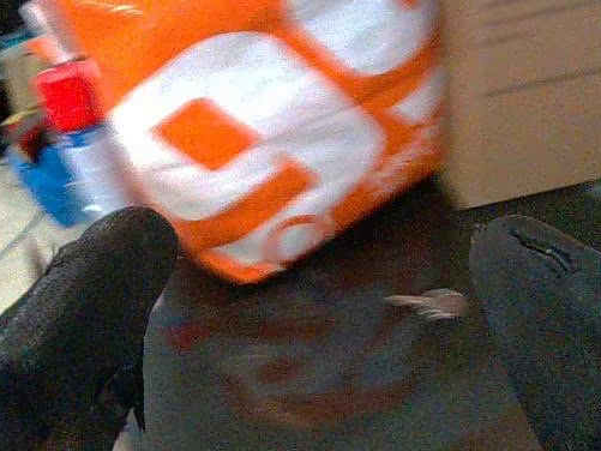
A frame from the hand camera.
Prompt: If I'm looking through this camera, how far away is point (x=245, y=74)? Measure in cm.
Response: Roughly 37.0 cm from the viewpoint.

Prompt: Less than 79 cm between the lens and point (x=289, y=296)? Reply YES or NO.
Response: YES

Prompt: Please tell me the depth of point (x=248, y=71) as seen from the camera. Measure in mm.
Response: It's roughly 369 mm from the lens.

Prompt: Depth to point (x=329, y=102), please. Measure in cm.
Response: Estimated at 40.7 cm.

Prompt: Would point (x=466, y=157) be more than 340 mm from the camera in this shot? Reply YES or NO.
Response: YES

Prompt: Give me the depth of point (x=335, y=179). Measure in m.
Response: Its depth is about 0.451 m.

